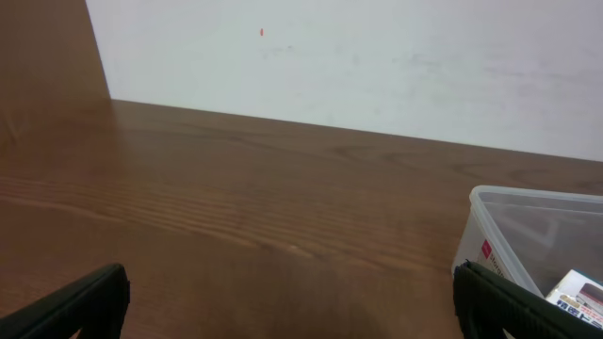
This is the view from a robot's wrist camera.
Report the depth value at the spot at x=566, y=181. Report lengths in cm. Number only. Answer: 49.6
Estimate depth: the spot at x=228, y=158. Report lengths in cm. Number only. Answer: 49.7
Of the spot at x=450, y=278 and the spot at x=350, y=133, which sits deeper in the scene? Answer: spot at x=350, y=133
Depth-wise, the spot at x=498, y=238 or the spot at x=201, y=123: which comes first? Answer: spot at x=498, y=238
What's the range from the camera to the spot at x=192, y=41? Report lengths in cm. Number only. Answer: 60.1
